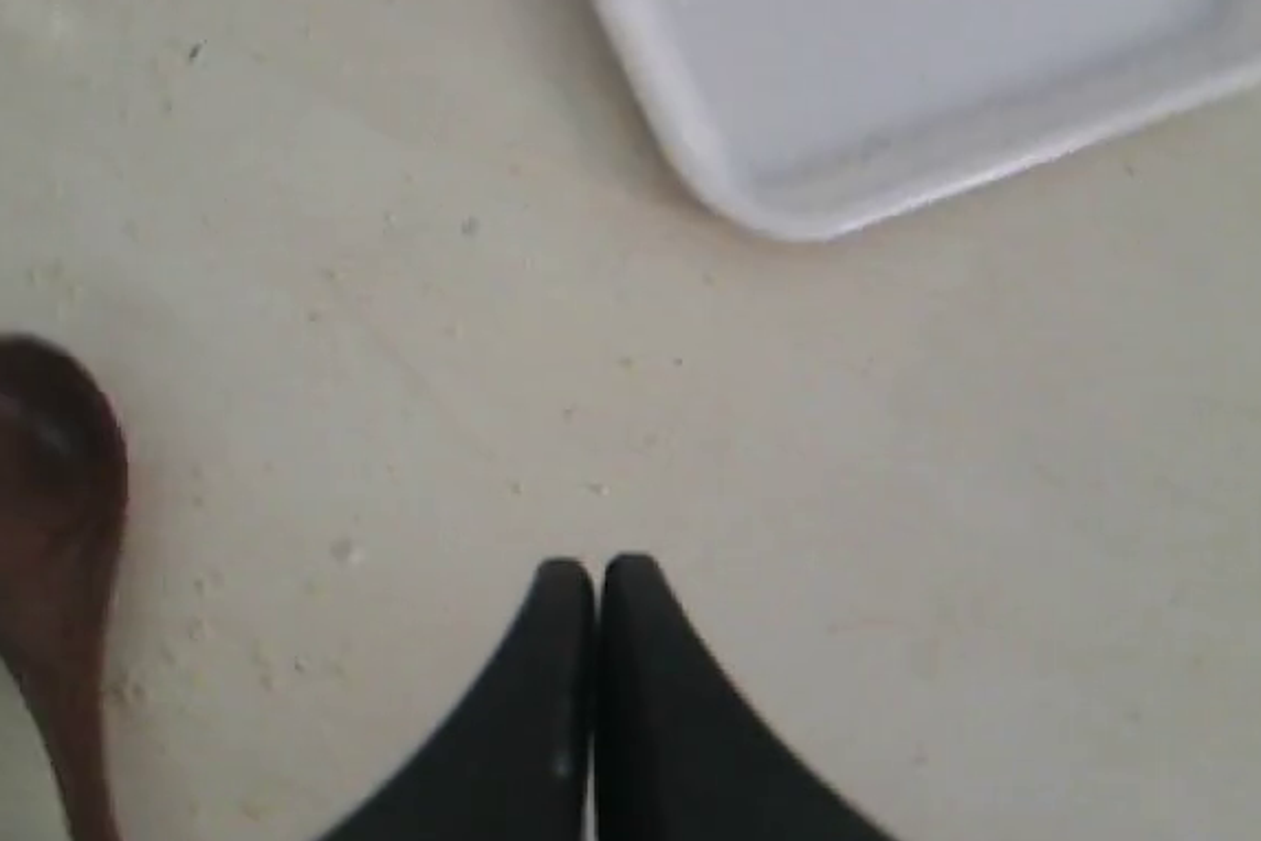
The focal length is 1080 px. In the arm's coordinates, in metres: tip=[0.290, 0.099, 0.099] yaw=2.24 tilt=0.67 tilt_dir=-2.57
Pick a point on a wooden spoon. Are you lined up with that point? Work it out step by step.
Wooden spoon: pixel (25, 503)
Spot straight below the gripper: (548, 664)
Error right in the picture ~ -0.102 m
Error up in the picture ~ 0.029 m
Picture right, in the arm's axes = (cos(yaw), sin(yaw)) = (cos(2.24), sin(2.24)) = (-0.620, 0.784)
Picture up, in the arm's axes = (-sin(yaw), cos(yaw)) = (-0.784, -0.620)
Move = error right * picture right + error up * picture up = -0.102 * (-0.620, 0.784) + 0.029 * (-0.784, -0.620) = (0.041, -0.098) m
Goal = tip + move = (0.290, 0.099) + (0.041, -0.098) = (0.331, 0.001) m
Length of the move = sqrt(0.041**2 + (-0.098)**2) = 0.106 m
Lined up (within 0.02 m)? 0.106 >= 0.02, so no
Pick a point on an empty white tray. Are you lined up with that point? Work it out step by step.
Empty white tray: pixel (920, 18)
Spot straight below the gripper: (548, 664)
Error right in the picture ~ 0.096 m
Error up in the picture ~ 0.170 m
Picture right, in the arm's axes = (cos(yaw), sin(yaw)) = (cos(2.24), sin(2.24)) = (-0.620, 0.784)
Picture up, in the arm's axes = (-sin(yaw), cos(yaw)) = (-0.784, -0.620)
Move = error right * picture right + error up * picture up = 0.096 * (-0.620, 0.784) + 0.170 * (-0.784, -0.620) = (-0.193, -0.030) m
Goal = tip + move = (0.290, 0.099) + (-0.193, -0.030) = (0.097, 0.069) m
Length of the move = sqrt((-0.193)**2 + (-0.030)**2) = 0.195 m
Lined up (within 0.02 m)? 0.195 >= 0.02, so no
